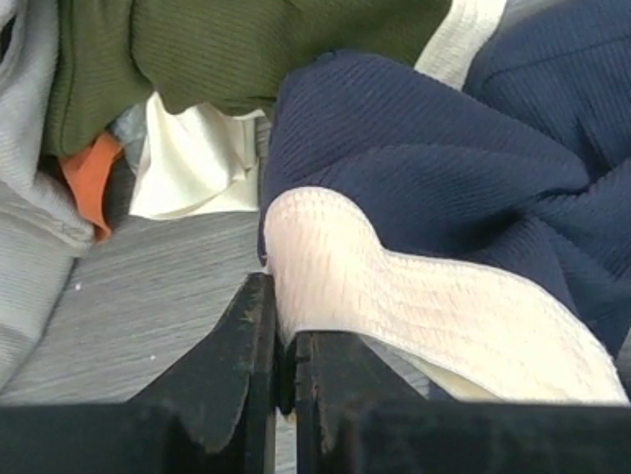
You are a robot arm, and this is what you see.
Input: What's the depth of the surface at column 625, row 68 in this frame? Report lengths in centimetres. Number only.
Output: 24
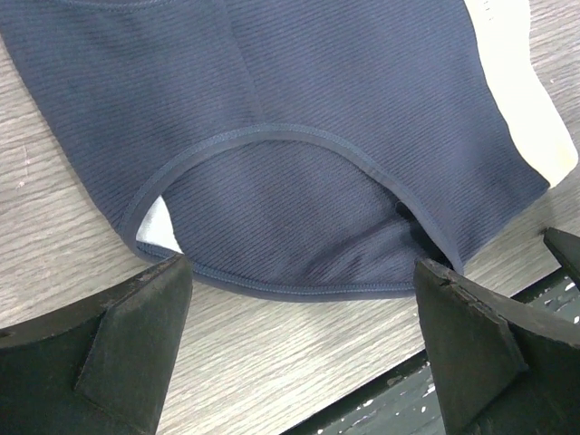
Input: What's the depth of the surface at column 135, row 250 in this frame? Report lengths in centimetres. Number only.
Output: 17
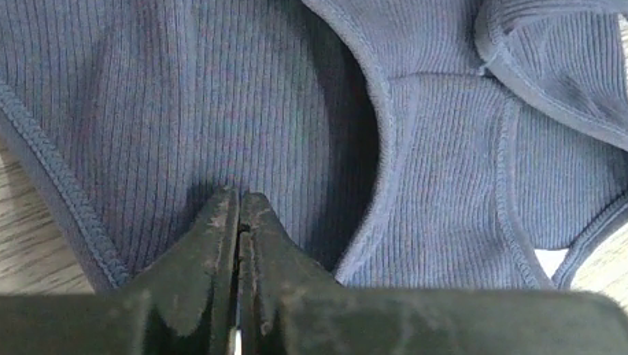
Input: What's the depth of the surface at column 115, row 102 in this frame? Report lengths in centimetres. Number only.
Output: 13
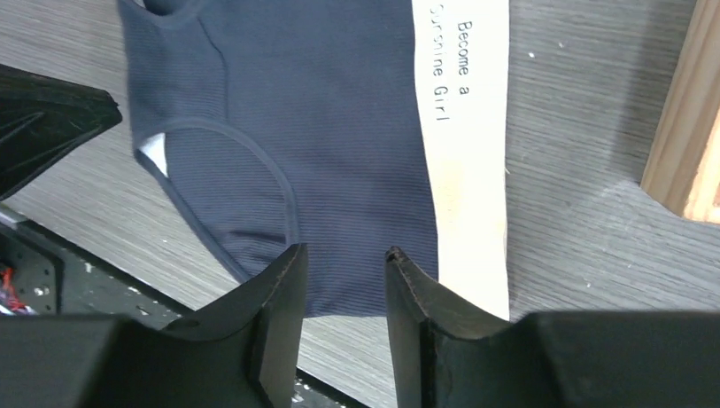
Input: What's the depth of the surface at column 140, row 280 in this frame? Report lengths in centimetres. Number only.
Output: 31
